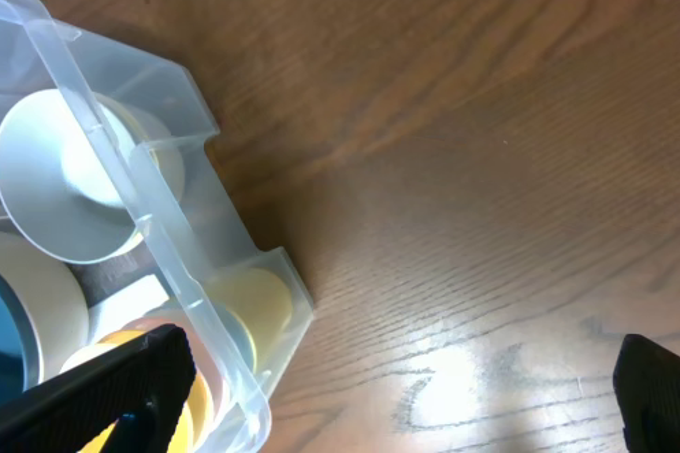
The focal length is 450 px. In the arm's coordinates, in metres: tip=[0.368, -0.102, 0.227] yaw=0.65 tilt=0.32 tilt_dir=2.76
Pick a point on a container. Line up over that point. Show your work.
Container: pixel (137, 88)
Going straight down, the gripper lands at: (452, 202)
Offset right in the image ≈ -0.214 m
Offset up in the image ≈ 0.080 m
Image right, in the arm's axes = (cos(yaw), sin(yaw)) = (cos(0.65), sin(0.65)) = (0.796, 0.605)
Image up, in the arm's axes = (-sin(yaw), cos(yaw)) = (-0.605, 0.796)
Move = offset right * image right + offset up * image up = -0.214 * (0.796, 0.605) + 0.080 * (-0.605, 0.796) = (-0.219, -0.066) m
Target = tip + move = (0.368, -0.102) + (-0.219, -0.066) = (0.149, -0.168) m
Length of the move = sqrt((-0.219)^2 + (-0.066)^2) = 0.229 m
Lined up to begin with (within 0.02 m)? 0.229 >= 0.02, so no
